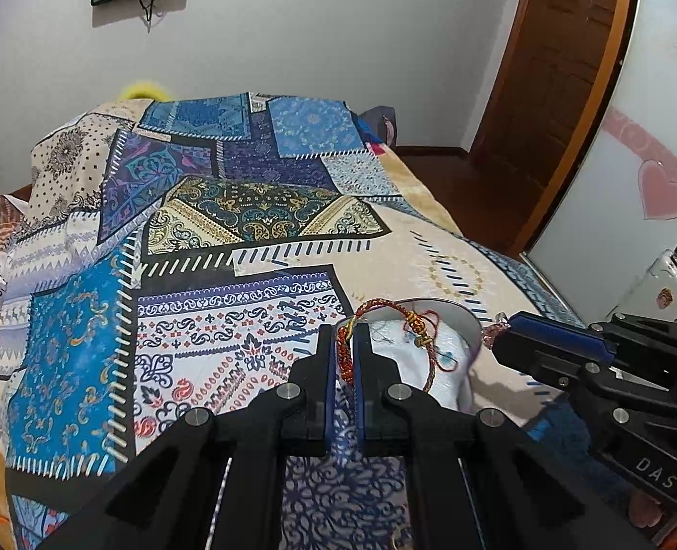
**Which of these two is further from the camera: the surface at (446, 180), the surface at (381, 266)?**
the surface at (446, 180)

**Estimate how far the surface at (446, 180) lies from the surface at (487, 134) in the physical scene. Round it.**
51 cm

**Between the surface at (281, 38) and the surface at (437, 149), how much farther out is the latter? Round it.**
94 cm

